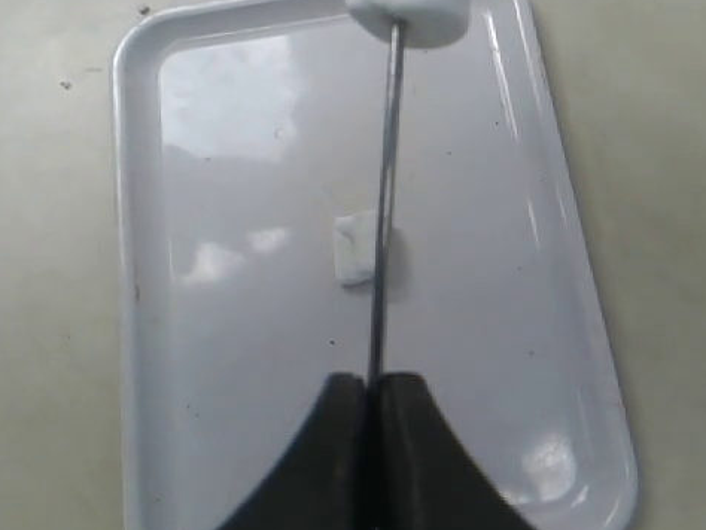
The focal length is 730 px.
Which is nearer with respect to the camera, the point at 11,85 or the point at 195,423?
the point at 195,423

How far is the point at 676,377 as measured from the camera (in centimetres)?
28.3

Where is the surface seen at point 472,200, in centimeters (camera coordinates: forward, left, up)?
(29.8, -4.9, 2.7)

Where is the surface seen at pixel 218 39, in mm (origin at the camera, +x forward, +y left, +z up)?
(325, 60, 100)

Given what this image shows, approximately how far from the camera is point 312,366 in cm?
29.3

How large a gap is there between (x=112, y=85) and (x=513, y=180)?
176 millimetres

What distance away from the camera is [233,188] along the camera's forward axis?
0.311m

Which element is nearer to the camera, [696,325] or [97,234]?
[696,325]

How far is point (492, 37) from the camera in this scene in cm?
31.0

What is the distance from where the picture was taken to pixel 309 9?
0.320 meters

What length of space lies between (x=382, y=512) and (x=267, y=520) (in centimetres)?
3.1

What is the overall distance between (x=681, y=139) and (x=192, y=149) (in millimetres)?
206

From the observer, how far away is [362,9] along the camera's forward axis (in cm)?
10.3

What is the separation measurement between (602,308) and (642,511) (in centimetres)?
7.6

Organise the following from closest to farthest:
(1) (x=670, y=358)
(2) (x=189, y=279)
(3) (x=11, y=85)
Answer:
(1) (x=670, y=358), (2) (x=189, y=279), (3) (x=11, y=85)

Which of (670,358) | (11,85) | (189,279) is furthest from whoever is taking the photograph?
(11,85)

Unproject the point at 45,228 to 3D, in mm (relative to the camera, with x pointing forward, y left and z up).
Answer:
(318, 130, 16)

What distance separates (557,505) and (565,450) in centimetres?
2.0

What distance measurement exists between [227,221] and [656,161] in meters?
0.181

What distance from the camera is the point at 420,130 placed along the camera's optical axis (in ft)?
1.003

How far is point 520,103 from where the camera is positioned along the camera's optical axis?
303mm

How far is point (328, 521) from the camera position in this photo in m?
0.077
